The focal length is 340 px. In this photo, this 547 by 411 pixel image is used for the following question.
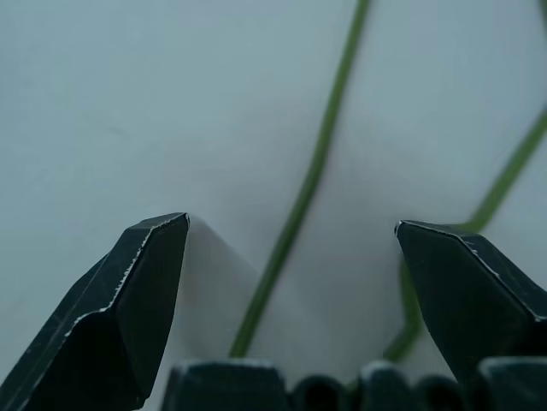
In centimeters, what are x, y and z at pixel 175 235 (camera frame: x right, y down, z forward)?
(-2.4, 0.8, 8.5)

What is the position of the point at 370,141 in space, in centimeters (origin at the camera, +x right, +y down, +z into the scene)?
(3.5, -2.2, 11.6)

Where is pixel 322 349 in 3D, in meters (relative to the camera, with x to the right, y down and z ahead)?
(0.015, 0.041, 0.096)

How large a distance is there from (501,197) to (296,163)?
0.223 feet

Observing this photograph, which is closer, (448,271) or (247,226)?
(448,271)

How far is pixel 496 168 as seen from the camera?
0.370ft

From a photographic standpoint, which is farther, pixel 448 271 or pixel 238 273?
pixel 238 273

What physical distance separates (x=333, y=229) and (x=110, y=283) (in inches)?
2.65

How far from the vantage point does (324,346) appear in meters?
0.096

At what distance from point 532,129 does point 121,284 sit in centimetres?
13.8

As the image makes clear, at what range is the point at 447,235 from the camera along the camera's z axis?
75mm

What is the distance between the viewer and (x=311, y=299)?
0.100 metres

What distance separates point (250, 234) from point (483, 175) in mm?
80

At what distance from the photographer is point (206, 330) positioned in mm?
97

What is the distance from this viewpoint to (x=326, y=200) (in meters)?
0.110

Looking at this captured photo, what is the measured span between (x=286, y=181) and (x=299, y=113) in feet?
0.086

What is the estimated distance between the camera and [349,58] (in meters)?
0.127

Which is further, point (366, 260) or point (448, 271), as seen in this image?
point (366, 260)

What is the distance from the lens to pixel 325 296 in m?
0.100

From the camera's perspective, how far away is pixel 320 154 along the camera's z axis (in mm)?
115
